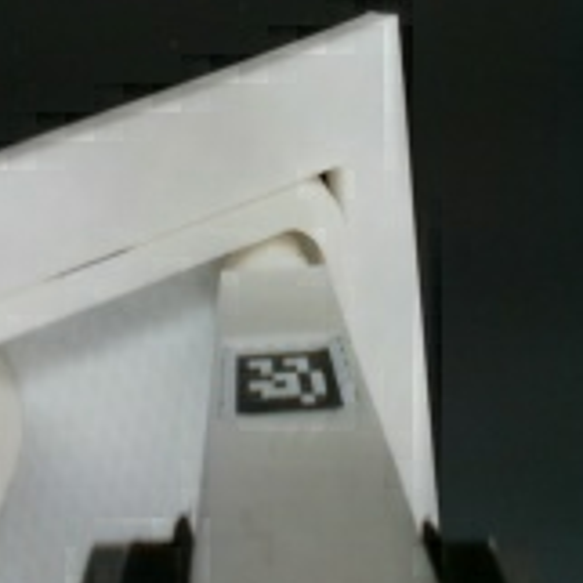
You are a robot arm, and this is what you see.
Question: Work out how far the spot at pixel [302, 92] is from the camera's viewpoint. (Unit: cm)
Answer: The depth of the spot at pixel [302, 92] is 16.2cm.

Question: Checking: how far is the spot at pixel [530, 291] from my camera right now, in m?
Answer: Relative to the camera, the spot at pixel [530, 291] sits at a depth of 0.212m.

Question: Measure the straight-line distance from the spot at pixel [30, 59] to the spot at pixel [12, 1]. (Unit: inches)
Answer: The spot at pixel [12, 1] lies at a distance from the spot at pixel [30, 59] of about 0.4in.

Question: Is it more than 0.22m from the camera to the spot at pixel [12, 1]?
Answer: no

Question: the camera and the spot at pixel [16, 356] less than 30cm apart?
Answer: yes

